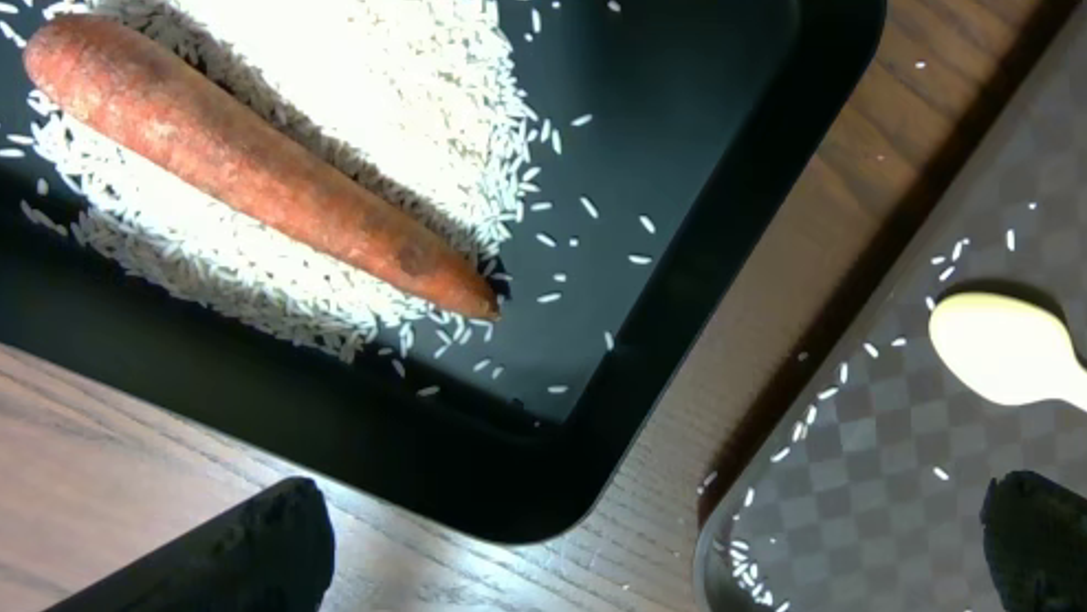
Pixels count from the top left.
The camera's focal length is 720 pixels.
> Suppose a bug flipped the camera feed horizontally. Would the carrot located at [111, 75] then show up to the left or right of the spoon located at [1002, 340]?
Right.
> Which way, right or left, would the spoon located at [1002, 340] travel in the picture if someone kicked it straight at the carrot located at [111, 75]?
Left.
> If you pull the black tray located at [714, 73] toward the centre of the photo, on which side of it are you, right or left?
Left.
